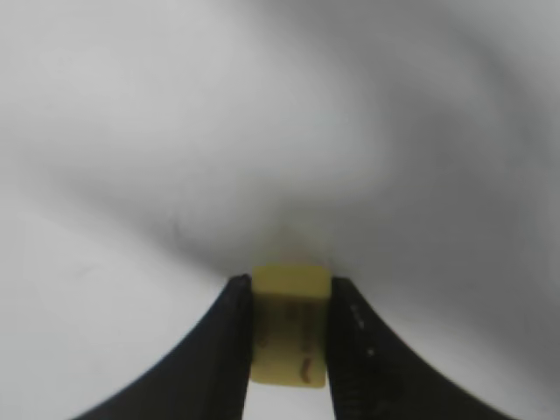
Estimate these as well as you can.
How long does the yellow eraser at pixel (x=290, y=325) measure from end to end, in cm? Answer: 3.3 cm.
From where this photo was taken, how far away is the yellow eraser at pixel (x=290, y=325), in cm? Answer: 11.3 cm.
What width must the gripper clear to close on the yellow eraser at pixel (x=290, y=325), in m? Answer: 0.019 m.
